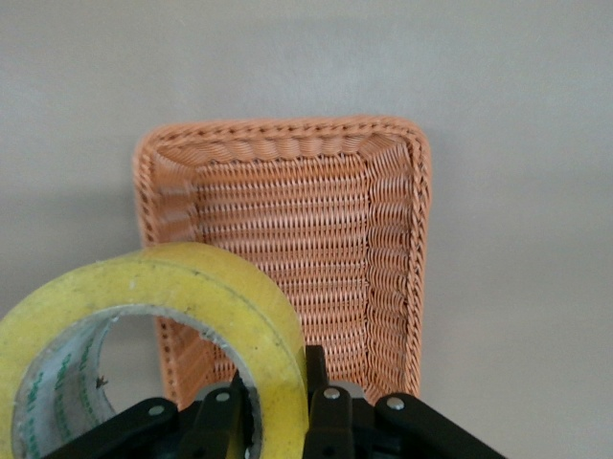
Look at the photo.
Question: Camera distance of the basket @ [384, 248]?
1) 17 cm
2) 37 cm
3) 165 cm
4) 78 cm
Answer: 2

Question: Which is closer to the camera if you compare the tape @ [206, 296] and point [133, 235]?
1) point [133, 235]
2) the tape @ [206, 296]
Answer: 2

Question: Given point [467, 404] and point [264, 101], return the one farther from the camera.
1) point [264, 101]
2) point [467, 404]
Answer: 2

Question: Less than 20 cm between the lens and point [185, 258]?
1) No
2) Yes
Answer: 2

